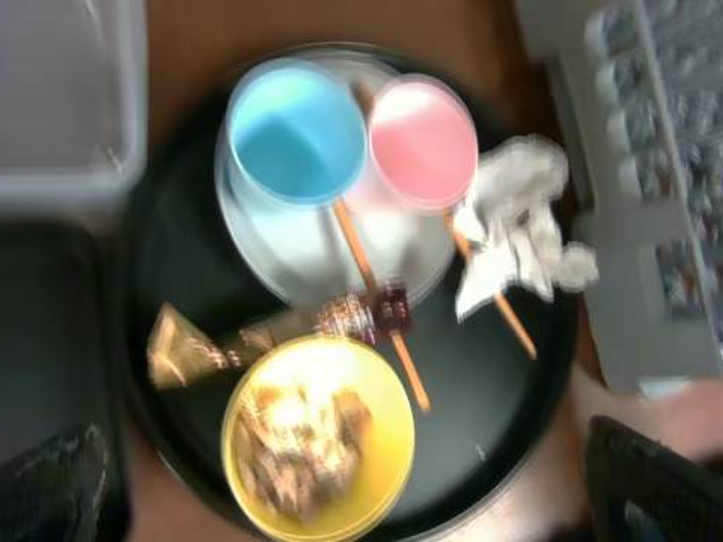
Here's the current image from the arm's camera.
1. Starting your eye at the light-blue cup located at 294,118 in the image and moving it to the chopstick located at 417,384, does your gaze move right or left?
right
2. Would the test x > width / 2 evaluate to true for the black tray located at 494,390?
yes
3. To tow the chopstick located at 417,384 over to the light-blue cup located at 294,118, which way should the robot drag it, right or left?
left
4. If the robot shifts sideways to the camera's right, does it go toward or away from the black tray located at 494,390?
toward
